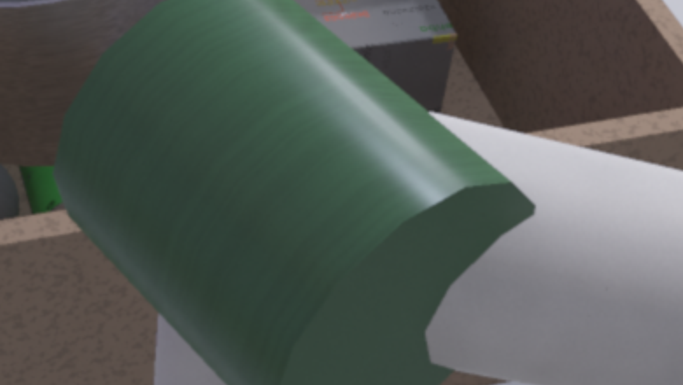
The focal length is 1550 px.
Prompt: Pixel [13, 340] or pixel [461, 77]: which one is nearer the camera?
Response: I'd say pixel [13, 340].

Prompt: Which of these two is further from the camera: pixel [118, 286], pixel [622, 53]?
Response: The more distant is pixel [622, 53].

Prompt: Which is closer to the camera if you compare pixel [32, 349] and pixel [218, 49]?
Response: Pixel [218, 49].

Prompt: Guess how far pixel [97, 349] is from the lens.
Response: Pixel [97, 349] sits about 26.9 in away.

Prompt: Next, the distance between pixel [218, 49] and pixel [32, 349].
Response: My estimate is 14.2 in.

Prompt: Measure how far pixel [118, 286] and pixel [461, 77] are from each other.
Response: Around 15.0 in, point to point.

